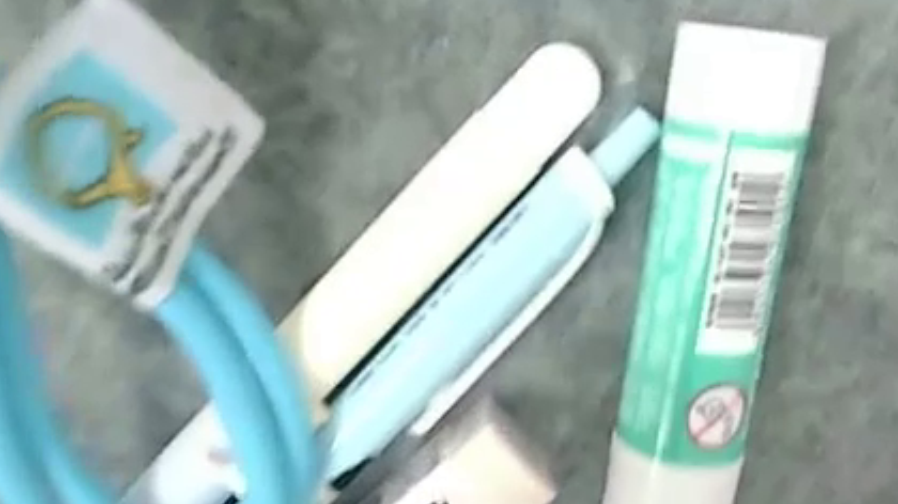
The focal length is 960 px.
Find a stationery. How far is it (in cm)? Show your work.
Position in the image: (721, 285)
Edge pixels: (637, 298), (768, 320)
Size in pixels = √((768 - 637)² + (320 - 298)²) = 133 px
True size ≈ 2.0 cm
Distance = focal length · true size / size in pixels = 960 · 2.0 / 133 = 14.4 cm
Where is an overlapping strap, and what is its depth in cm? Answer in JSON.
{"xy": [1, 389], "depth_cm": 12.8}
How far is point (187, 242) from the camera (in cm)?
12.8
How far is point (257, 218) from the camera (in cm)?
14.6
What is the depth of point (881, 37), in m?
0.144
